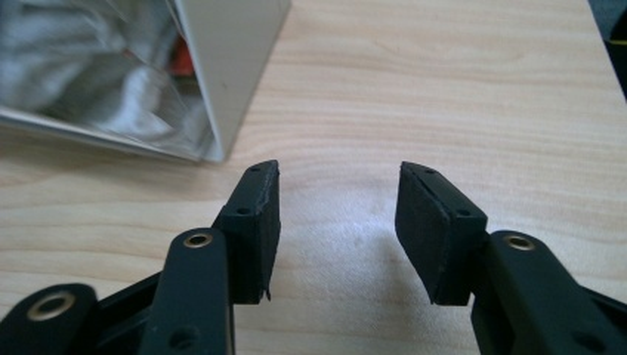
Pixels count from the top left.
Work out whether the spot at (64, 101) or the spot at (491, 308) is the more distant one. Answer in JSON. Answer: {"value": "spot at (64, 101)"}
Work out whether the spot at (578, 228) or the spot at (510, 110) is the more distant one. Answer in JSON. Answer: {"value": "spot at (510, 110)"}
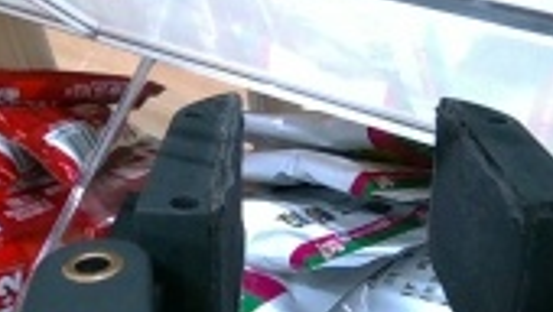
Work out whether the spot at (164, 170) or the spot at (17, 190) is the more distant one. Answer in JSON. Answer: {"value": "spot at (17, 190)"}
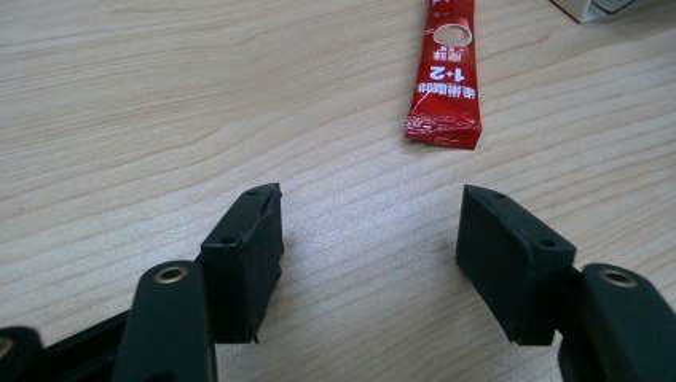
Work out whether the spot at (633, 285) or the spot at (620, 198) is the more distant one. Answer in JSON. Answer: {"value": "spot at (620, 198)"}
